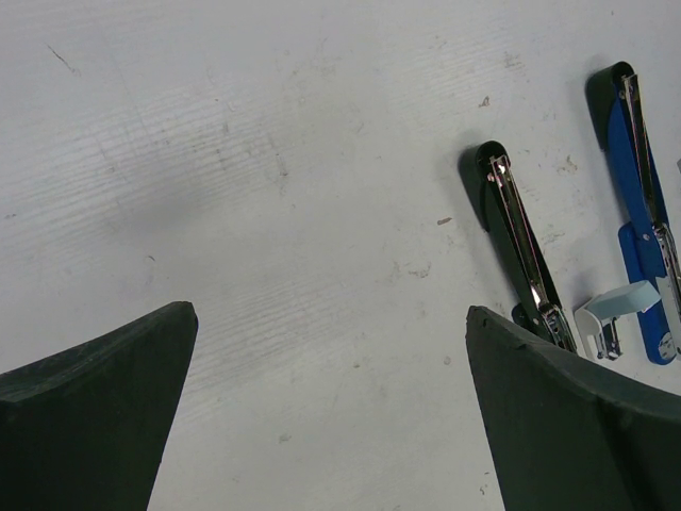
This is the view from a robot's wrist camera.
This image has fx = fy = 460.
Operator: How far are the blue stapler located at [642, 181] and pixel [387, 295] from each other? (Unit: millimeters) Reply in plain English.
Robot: The 3D distance between the blue stapler located at [642, 181] and pixel [387, 295] comes to 233 millimetres.
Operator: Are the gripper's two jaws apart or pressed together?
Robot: Apart
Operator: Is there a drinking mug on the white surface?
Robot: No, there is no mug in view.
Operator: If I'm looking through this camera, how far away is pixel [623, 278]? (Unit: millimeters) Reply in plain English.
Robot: The depth of pixel [623, 278] is 416 millimetres.
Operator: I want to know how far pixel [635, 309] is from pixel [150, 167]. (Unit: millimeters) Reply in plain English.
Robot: As the crow flies, pixel [635, 309] to pixel [150, 167] is 349 millimetres.
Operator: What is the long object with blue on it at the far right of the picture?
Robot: It is a blue and black stapler.
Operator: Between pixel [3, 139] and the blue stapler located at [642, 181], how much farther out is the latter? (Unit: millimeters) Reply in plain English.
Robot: The blue stapler located at [642, 181] sits deeper in the scene than pixel [3, 139], by 127 millimetres.
